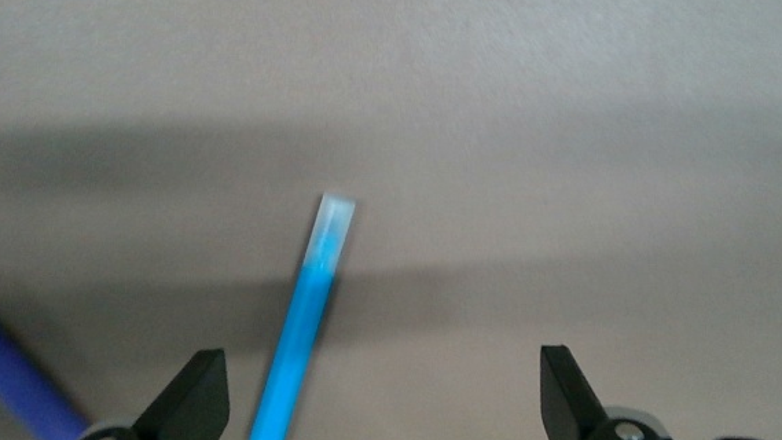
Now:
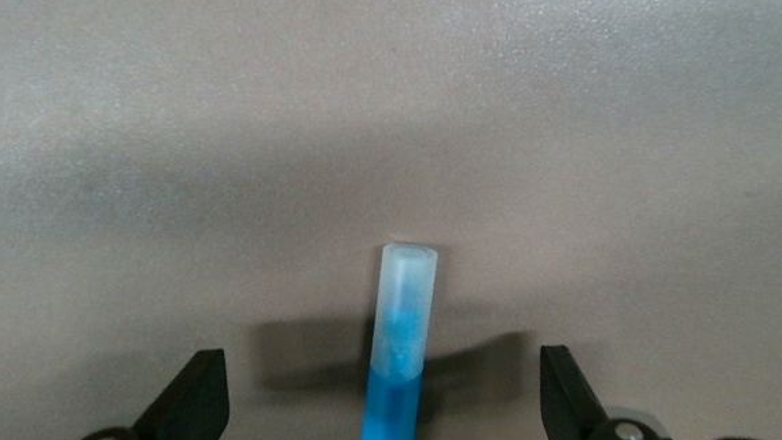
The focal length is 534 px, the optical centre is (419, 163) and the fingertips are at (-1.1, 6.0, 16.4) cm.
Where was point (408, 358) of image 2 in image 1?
[327, 267]
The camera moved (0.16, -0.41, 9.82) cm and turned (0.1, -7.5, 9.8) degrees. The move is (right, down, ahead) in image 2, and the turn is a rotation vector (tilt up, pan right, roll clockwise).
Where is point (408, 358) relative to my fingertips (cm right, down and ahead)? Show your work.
Match in image 1: (327, 267)
Lens distortion: small
Corrected for the turn = (327, 267) rotated by (-0.1, 7.5, -9.8) degrees = (416, 275)
Parallax in y = 275 - 358 = -83 px
Pixels from centre = 275 - 163 = 112 px
Depth = (focal length · move down - pixels from centre · move ahead) / parallax = (534 · (-0.41) - 112 · 9.82) / (-83) = (-218.94 - 1099.84) / (-83) = -1318.78 / (-83) = 15.9 cm
Right of the camera = (x - centre x) · depth / focal length = (408 - 419) · 15.9 / 534 = -0.3 cm
Down from the camera = (y - centre y) · depth / focal length = (358 - 163) · 15.9 / 534 = 5.8 cm
Offset = (right, down, depth) - fingertips = (-0.3, 5.8, 15.9) - (-1.1, 6.0, 16.4) = (0.8, -0.2, -0.5) cm
Between the fingers? yes
